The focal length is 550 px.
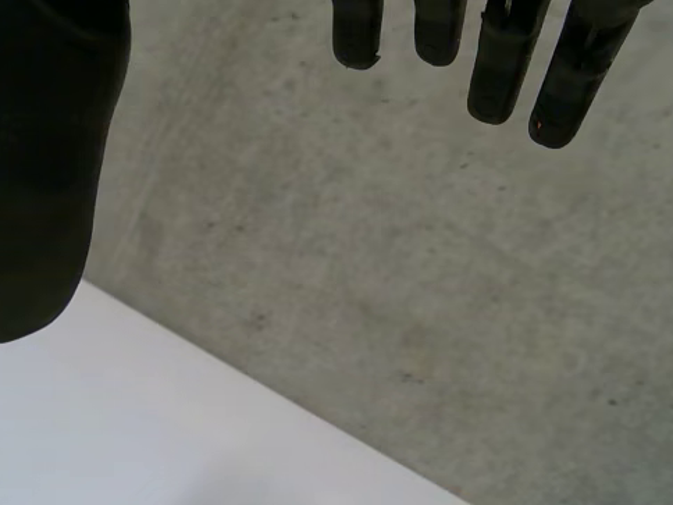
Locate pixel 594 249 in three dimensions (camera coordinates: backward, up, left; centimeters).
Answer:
(-64.8, 0.3, -30.5)

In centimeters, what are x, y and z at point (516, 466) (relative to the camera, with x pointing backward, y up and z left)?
(-70.0, -27.5, -23.1)

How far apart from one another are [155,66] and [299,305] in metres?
0.350

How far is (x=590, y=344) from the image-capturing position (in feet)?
2.181

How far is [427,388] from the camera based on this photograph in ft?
2.293

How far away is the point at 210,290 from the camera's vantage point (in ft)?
2.346

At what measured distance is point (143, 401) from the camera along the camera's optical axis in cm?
57.0

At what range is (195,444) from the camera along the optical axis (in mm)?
549

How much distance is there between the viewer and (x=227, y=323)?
0.719 m

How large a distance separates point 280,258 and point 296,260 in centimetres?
2.2

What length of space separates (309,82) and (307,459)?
0.440 metres

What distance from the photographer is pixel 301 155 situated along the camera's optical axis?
2.208 feet

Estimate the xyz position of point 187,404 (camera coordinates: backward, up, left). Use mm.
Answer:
(-604, -168, 166)

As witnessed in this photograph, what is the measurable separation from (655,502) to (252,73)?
0.734 m

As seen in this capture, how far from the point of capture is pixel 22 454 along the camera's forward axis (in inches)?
17.11

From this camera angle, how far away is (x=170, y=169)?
2.287ft

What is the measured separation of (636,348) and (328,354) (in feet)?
1.230

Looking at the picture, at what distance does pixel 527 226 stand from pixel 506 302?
0.096m
